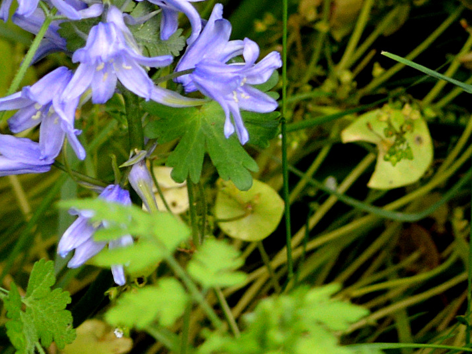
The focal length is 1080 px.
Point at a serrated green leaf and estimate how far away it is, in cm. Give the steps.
Position in the image: (200, 143)
Opposite edges: (145, 105), (253, 178)
Apparent size = √((253 − 145)² + (178 − 105)²) = 130 px
Actual size ≈ 3.0 cm
Distance = focal length × actual size / apparent size = 1080 × 3.0 / 130 = 24.9 cm
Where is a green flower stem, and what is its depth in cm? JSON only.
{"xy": [285, 12], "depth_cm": 26.3}
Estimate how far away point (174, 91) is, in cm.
25.1
